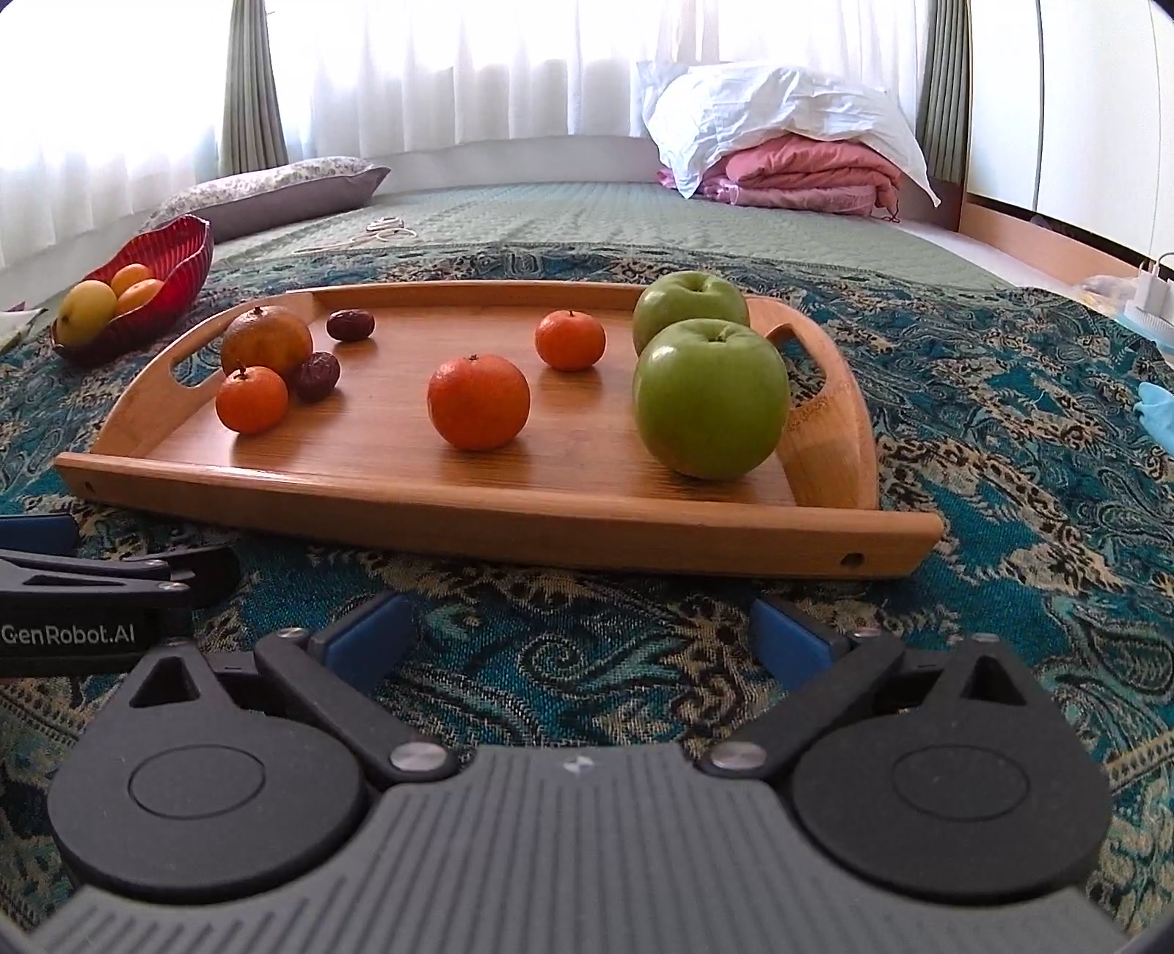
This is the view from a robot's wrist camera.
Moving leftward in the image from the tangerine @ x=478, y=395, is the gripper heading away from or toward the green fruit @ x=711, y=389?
away from
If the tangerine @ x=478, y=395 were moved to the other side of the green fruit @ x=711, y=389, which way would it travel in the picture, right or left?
right
